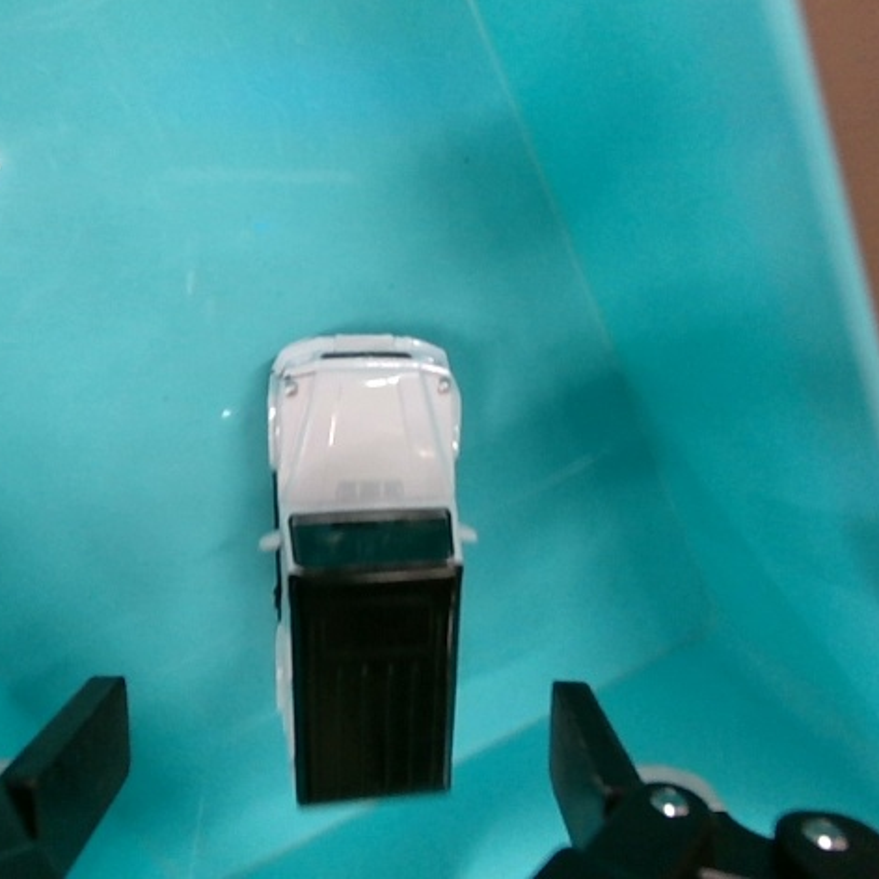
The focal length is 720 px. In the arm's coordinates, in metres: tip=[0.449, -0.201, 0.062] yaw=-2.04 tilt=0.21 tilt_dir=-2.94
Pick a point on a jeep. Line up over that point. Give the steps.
Jeep: at (362, 490)
Where the gripper would land: (341, 664)
Error right in the picture ≈ 0.007 m
Error up in the picture ≈ 0.039 m
Picture right, in the arm's axes = (cos(yaw), sin(yaw)) = (cos(-2.04), sin(-2.04)) = (-0.452, -0.892)
Picture up, in the arm's axes = (-sin(yaw), cos(yaw)) = (0.892, -0.452)
Move = error right × picture right + error up × picture up = 0.007 × (-0.452, -0.892) + 0.039 × (0.892, -0.452) = (0.032, -0.024) m
Goal = tip + move = (0.449, -0.201) + (0.032, -0.024) = (0.481, -0.225) m
Length of the move = √(0.032² + (-0.024)²) = 0.040 m
Lined up to begin with (within 0.02 m)? 0.040 ≥ 0.02, so no
